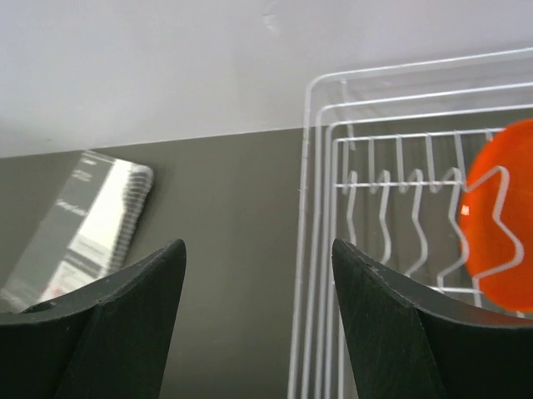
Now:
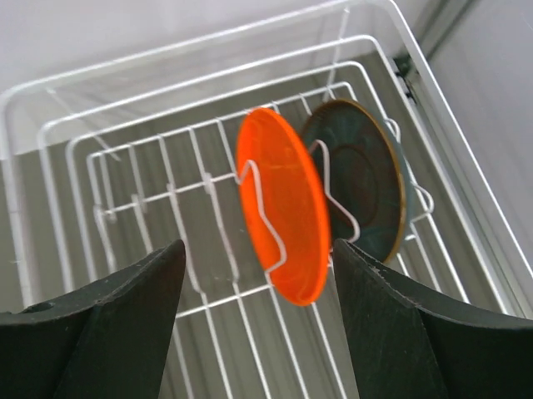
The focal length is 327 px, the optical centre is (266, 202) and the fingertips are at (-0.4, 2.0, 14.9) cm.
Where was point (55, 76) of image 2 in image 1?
[353, 70]
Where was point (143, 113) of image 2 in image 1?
[383, 114]
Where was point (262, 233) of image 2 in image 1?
[484, 239]
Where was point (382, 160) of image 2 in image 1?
out of view
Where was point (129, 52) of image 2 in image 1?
[416, 60]
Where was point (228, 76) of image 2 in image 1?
[474, 95]
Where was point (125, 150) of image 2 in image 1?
[365, 141]
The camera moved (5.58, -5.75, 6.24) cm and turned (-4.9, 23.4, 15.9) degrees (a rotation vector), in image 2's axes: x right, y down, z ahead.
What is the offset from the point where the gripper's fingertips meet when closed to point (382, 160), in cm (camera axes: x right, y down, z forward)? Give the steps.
In image 1: out of view, so can't triangulate
Estimated depth: about 21.4 cm
Right of the camera = (x - centre x) * depth / focal length = (382 - 266) * 21.4 / 327 = 7.6 cm
Down from the camera = (y - centre y) * depth / focal length = (160 - 202) * 21.4 / 327 = -2.7 cm
From the fingertips = (right, down, depth) - fingertips = (7.6, -2.7, 21.4) - (-0.4, 2.0, 14.9) = (8.0, -4.7, 6.5) cm
Would closing now pinch that exact spot? no
